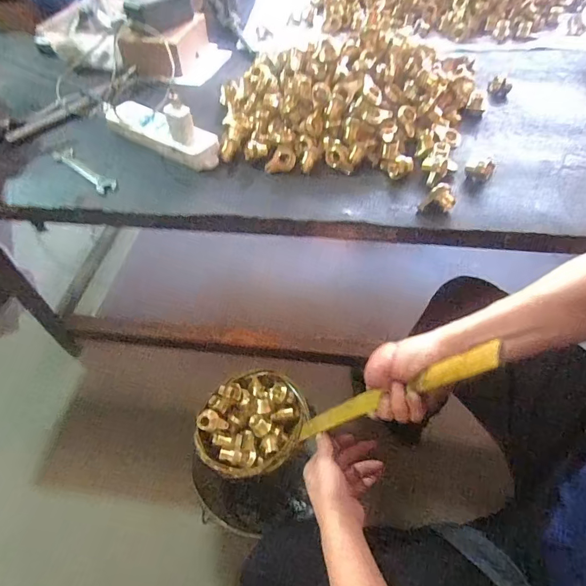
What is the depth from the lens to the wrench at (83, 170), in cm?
62.0
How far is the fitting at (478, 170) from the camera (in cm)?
56.7
